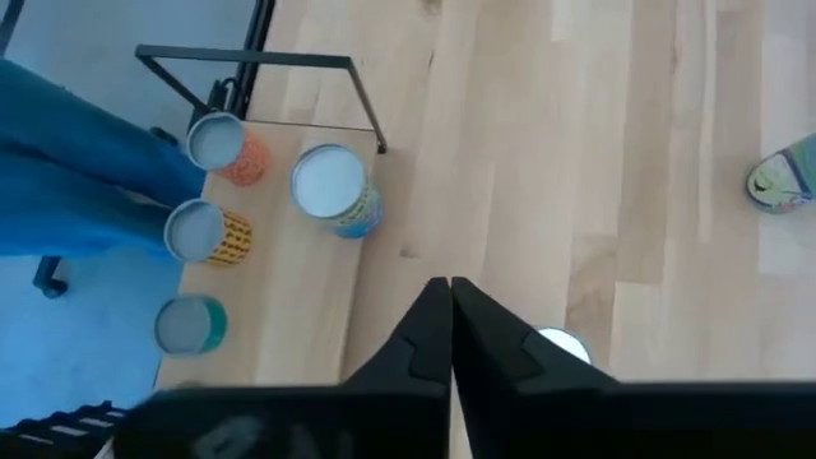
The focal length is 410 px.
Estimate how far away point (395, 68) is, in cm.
52.8
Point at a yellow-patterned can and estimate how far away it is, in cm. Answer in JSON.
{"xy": [208, 233], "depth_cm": 40.6}
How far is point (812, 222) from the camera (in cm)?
42.7
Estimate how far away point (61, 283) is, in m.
1.435
